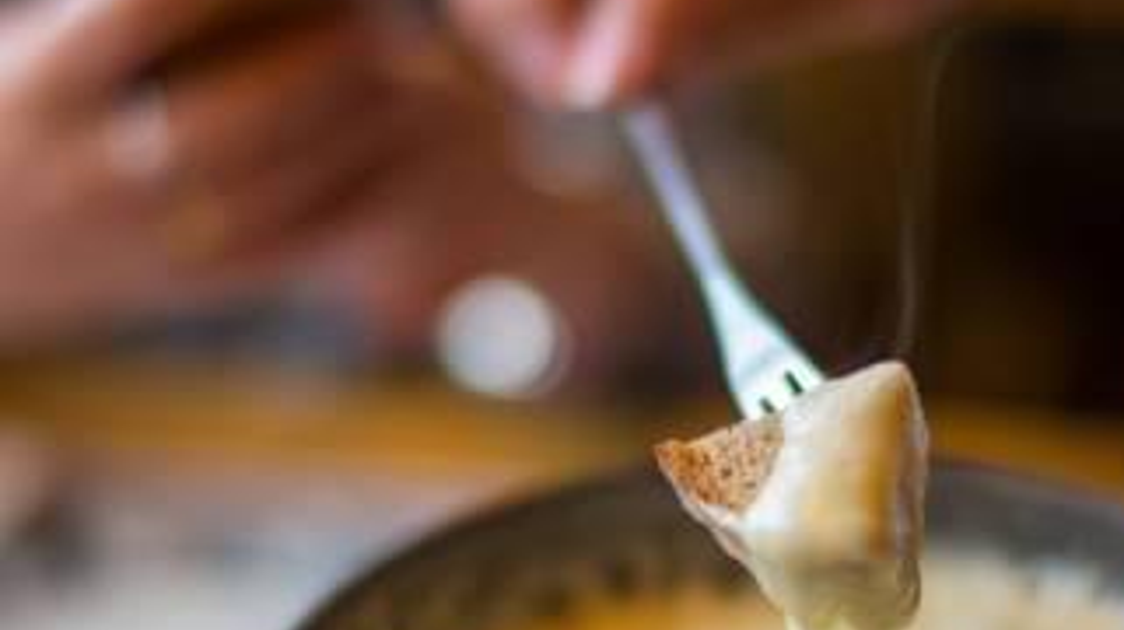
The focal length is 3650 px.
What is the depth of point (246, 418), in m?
0.951
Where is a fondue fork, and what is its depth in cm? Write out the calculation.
Pixel: (716, 274)
Opposite edges: (635, 103), (782, 404)
Apparent size = sqrt((782 - 635)**2 + (404 - 103)**2) = 335 px
Actual size ~ 6.2 cm
Distance = focal length * actual size / apparent size = 3650 * 6.2 / 335 = 67.6 cm
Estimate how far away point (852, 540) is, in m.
0.573
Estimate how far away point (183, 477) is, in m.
0.930
